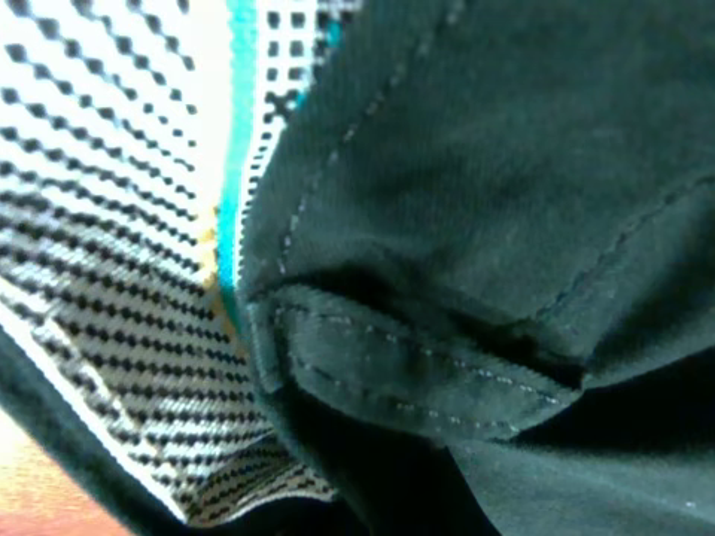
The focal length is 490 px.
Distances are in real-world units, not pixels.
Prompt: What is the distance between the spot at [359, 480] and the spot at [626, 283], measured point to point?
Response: 5.4cm

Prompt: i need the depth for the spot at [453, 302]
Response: 8.0cm

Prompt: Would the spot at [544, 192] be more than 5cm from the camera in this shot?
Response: yes

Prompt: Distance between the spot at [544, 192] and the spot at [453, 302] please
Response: 2.3cm

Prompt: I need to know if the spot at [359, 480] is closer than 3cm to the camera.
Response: no

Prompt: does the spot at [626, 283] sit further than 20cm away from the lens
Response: no

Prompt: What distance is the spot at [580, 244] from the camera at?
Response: 7.5cm

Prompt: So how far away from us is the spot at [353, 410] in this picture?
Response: 8.3cm

